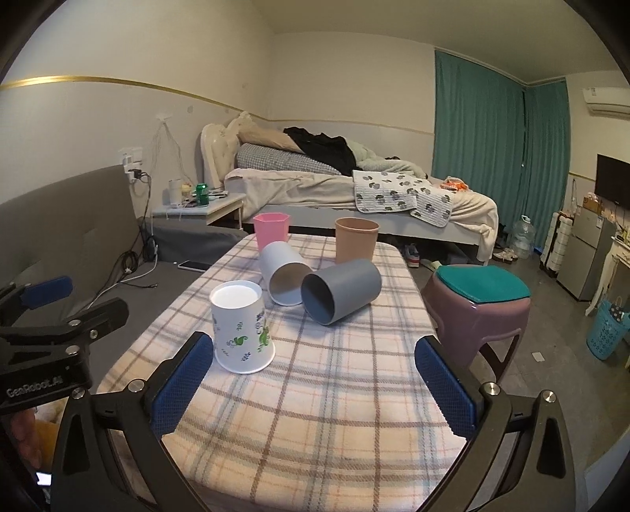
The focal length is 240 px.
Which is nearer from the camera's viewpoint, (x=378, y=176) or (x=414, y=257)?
(x=378, y=176)

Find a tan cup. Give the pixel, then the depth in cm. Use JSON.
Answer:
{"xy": [355, 240], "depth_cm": 43.9}

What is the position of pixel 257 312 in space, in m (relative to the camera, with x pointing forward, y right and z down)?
(0.223, -0.054, 0.045)

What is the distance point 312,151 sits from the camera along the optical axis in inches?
64.16

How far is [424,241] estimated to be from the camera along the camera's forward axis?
1.891 m

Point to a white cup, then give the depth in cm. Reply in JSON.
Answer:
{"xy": [284, 275], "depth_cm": 34.2}

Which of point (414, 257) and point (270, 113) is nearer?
point (414, 257)

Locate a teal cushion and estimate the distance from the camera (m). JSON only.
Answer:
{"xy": [484, 284], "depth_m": 0.521}

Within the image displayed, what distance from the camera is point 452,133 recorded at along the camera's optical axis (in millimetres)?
2439

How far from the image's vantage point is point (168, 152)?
1.117m

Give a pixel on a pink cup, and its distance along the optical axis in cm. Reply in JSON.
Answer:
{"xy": [272, 230], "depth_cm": 43.6}

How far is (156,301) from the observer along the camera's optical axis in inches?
25.37

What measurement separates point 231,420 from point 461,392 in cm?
19.8

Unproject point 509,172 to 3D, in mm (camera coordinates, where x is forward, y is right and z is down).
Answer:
(2460, 2795, -1325)

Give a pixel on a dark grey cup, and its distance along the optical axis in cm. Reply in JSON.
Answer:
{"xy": [341, 291], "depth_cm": 29.4}

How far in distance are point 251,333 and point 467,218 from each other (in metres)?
1.652

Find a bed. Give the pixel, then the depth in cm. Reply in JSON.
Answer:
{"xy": [302, 190], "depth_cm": 151.2}

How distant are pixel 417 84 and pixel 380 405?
337.4cm

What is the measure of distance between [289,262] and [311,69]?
10.266ft

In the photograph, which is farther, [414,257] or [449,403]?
[414,257]

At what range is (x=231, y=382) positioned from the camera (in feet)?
0.720

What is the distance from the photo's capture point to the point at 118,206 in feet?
2.373

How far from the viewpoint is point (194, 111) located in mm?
1247
